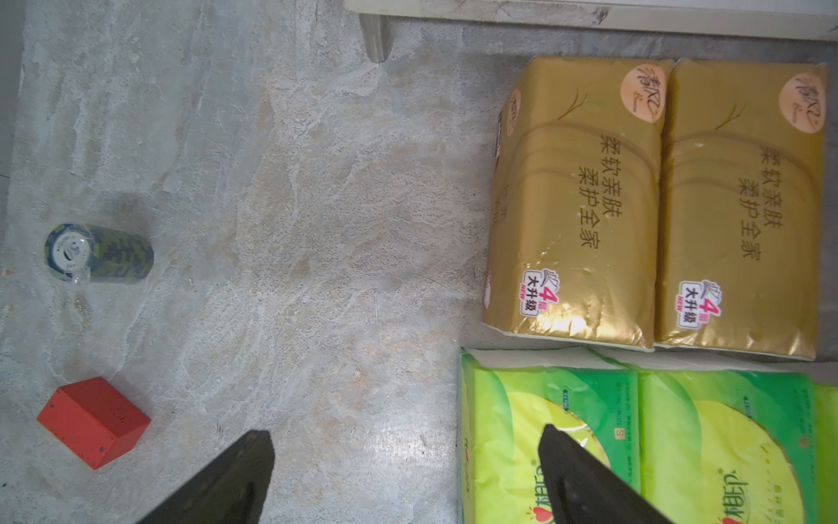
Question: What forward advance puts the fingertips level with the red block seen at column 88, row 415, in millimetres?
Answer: Approx. 82 millimetres

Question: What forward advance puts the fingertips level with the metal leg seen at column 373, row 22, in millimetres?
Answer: Approx. 200 millimetres

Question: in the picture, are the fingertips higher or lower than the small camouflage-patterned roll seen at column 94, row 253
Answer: Lower

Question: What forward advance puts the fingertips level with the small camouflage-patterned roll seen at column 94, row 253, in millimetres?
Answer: Approx. 121 millimetres

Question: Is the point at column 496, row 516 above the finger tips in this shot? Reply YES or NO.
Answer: NO

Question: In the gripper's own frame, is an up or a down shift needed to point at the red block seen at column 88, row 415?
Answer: Down

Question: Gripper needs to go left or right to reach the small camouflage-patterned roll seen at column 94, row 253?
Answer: Left

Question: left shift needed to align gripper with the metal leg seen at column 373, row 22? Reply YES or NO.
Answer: YES

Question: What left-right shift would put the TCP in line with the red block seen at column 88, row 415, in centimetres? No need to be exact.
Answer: Left by 23 centimetres

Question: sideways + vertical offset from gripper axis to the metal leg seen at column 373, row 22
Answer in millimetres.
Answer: Left by 25 millimetres; up by 142 millimetres

